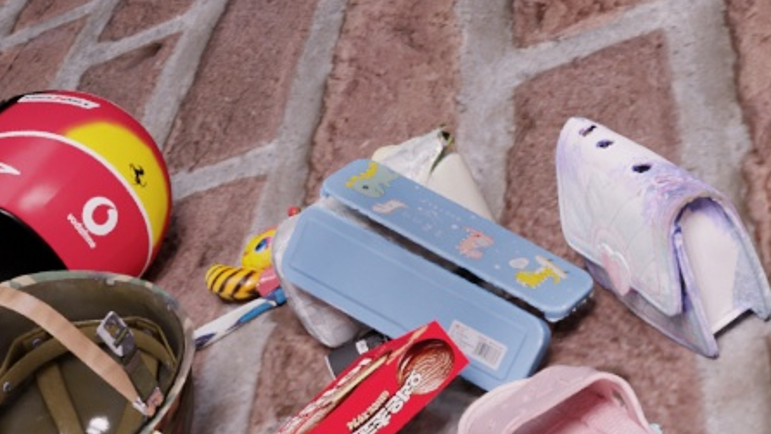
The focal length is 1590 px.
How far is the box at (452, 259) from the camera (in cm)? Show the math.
Endpoints: (295, 215), (549, 342)
Physical size ~ 19.8 cm
Size in pixels = sqrt((549 - 295)**2 + (342 - 215)**2) = 284 px
Depth = focal length * physical size / size in pixels = 1590 * 19.8 / 284 = 110.9 cm
